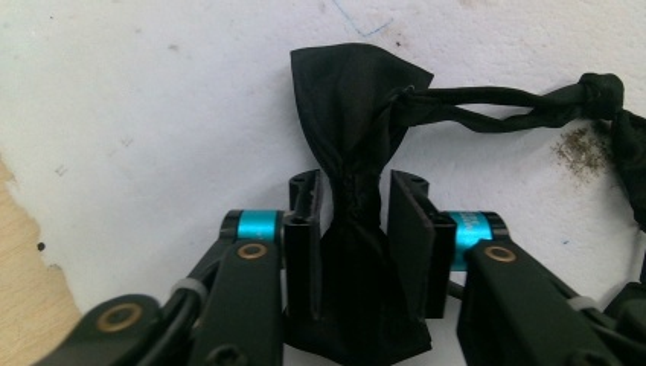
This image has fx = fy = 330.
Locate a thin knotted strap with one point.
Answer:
<518, 110>
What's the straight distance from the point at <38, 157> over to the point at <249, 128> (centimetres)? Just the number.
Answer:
8
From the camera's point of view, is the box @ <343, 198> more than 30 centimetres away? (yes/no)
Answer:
can't see any box
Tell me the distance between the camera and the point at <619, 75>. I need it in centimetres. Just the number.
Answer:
12
